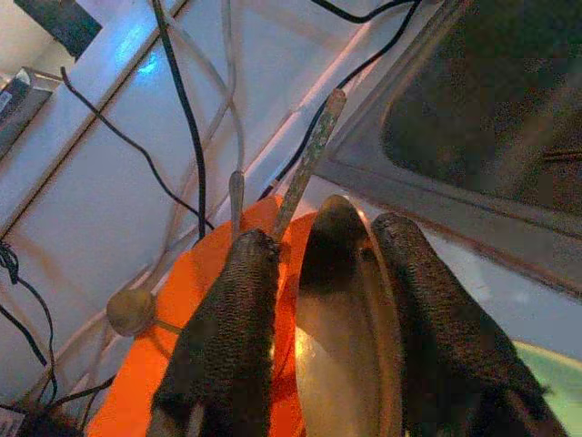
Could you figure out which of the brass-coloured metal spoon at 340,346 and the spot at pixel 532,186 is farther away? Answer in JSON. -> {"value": "spot at pixel 532,186"}
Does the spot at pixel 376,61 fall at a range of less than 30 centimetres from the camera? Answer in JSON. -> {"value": false}
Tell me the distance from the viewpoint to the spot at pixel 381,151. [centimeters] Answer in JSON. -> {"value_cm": 30.0}
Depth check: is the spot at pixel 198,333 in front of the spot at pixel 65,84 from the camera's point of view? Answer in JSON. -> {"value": true}
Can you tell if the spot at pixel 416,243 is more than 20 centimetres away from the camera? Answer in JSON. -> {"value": false}
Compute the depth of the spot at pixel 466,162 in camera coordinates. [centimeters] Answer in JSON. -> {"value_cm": 37.1}
